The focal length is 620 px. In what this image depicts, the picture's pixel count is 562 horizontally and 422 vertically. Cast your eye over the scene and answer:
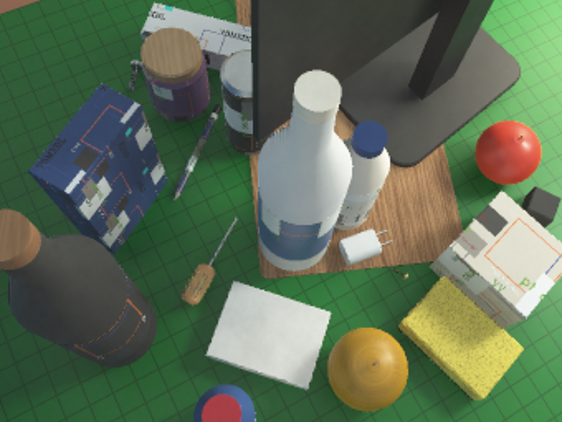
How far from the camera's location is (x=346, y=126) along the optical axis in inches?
28.20

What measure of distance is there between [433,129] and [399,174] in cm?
6.9

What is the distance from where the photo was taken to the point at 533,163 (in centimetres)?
64.9

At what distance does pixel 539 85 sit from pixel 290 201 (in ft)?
1.455

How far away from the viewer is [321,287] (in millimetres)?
653

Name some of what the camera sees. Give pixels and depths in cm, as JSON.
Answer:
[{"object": "sponge", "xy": [460, 338], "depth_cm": 60.8}, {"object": "box", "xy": [103, 167], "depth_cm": 52.8}, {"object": "screwdriver", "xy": [202, 277], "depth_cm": 63.2}]

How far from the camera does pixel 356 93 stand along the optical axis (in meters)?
0.720

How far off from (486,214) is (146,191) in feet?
1.133

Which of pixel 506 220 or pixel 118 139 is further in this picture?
pixel 506 220

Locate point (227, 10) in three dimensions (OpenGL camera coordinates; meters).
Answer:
(-0.067, 0.250, -0.769)

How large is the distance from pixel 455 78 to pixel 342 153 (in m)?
0.330

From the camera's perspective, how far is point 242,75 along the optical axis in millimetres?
580

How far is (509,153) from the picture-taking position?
25.36 inches

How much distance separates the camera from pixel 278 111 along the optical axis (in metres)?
0.522

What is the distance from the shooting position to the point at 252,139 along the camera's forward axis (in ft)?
2.163

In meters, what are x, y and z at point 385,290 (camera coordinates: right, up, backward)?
(0.111, -0.084, -0.654)
